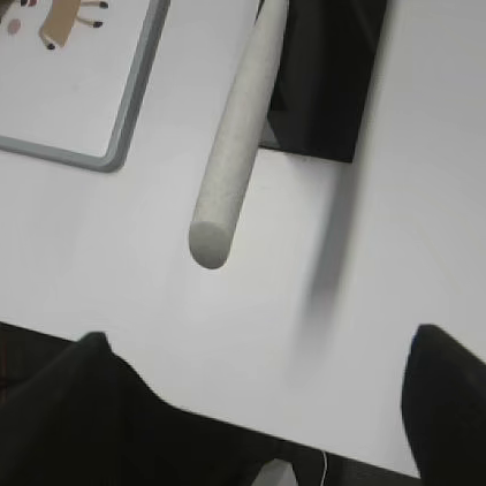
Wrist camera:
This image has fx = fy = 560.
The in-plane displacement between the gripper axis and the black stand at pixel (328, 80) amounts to 0.051 m right and 0.022 m up.
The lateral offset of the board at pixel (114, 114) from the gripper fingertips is 0.099 m left.
